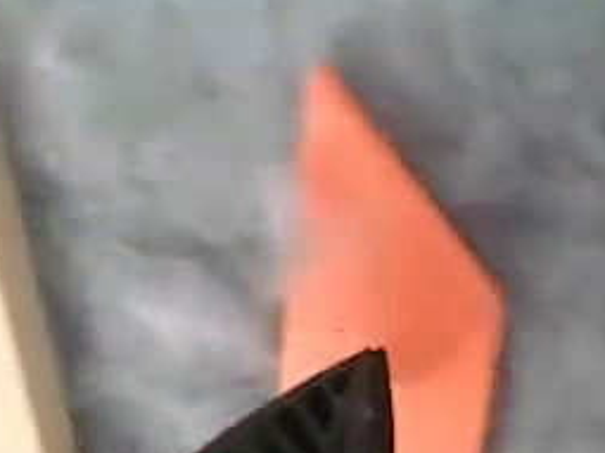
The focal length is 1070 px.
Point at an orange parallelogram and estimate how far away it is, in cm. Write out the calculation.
Location: (385, 326)
Edge pixels: (281, 344), (496, 365)
Apparent span = √((496 − 281)² + (365 − 344)²) = 216 px
Physical span ≈ 2.8 cm
Depth = focal length × physical span / apparent span = 1070 × 2.8 / 216 = 13.9 cm
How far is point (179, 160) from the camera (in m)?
0.132
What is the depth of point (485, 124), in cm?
12.9
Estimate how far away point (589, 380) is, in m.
0.139
